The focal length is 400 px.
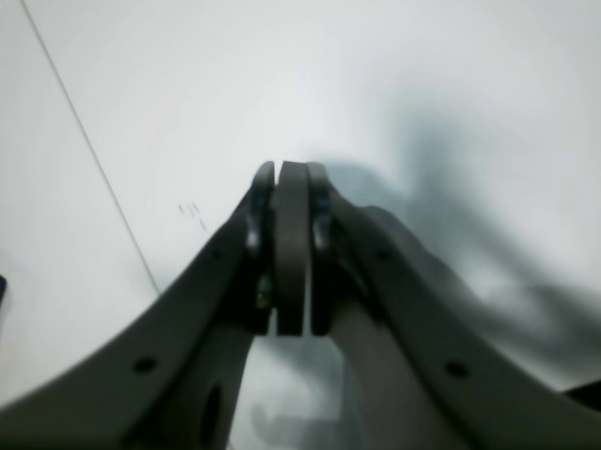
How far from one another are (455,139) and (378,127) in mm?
29

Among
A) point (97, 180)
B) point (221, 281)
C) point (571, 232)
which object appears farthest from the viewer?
point (97, 180)

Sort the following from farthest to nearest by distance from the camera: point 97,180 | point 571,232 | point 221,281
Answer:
point 97,180, point 571,232, point 221,281

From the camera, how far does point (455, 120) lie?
14.8 centimetres

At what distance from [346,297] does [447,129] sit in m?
0.093

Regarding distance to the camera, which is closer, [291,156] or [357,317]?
[357,317]

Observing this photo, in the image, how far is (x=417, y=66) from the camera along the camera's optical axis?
0.151 m

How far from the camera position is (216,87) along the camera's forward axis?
0.172 metres

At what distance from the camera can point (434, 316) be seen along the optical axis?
0.223 feet

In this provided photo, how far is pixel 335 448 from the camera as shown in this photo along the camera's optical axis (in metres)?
0.165

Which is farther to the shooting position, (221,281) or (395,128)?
(395,128)

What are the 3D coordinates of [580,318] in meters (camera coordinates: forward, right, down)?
(0.140, 0.099, 0.033)

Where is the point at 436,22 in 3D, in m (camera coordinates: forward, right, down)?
(0.148, 0.051, -0.076)

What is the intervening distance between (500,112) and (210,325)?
0.130 meters

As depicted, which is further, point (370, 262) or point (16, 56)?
point (16, 56)

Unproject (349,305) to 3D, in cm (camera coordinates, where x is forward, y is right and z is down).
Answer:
(8.5, 1.0, 1.7)

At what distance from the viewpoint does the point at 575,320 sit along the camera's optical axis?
0.141 meters

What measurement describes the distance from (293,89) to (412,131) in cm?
5.1

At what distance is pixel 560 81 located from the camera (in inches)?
5.44

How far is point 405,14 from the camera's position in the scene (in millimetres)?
151

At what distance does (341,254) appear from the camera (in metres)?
0.088

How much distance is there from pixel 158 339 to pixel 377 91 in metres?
0.127

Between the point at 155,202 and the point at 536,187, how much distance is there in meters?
0.157
